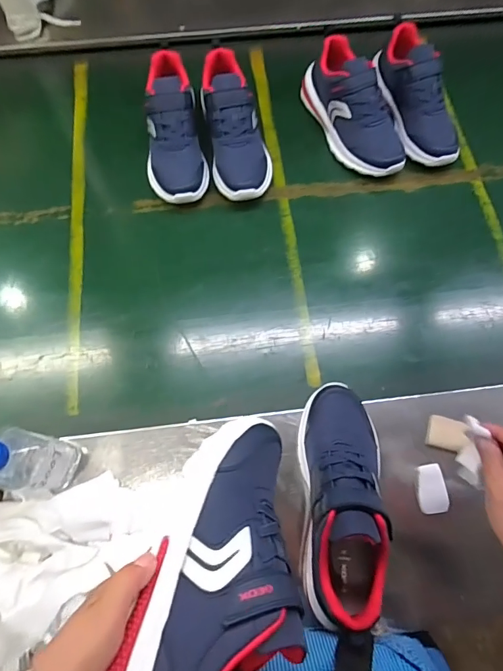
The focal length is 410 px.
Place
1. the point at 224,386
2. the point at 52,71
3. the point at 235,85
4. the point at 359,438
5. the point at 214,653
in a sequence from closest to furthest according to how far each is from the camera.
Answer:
the point at 214,653
the point at 359,438
the point at 224,386
the point at 235,85
the point at 52,71

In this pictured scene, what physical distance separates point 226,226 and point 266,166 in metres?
0.12

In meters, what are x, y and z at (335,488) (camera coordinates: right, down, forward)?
(0.088, 0.160, 0.434)

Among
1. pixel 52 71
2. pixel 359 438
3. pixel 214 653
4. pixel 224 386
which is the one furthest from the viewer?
pixel 52 71

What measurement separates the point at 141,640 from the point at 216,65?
2.536 ft

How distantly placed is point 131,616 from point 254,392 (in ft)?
1.13

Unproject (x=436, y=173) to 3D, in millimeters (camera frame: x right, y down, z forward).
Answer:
(331, -288, 739)

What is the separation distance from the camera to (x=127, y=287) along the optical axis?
0.65 meters

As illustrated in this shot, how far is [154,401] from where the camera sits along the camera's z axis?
1.961 feet

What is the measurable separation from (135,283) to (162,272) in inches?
1.81

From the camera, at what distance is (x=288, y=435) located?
21.54 inches

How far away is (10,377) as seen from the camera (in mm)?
603

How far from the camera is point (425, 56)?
690mm

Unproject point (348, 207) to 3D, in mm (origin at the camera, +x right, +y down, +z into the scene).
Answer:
(166, -220, 711)

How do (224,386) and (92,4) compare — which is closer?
(224,386)

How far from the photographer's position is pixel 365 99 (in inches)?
26.34

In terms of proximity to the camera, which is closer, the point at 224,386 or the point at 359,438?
the point at 359,438

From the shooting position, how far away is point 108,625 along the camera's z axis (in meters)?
0.27

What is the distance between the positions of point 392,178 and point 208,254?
0.36 metres

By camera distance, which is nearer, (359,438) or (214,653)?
(214,653)

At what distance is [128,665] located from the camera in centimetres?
26.8

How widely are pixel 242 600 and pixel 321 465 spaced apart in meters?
0.20

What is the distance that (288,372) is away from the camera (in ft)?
1.99
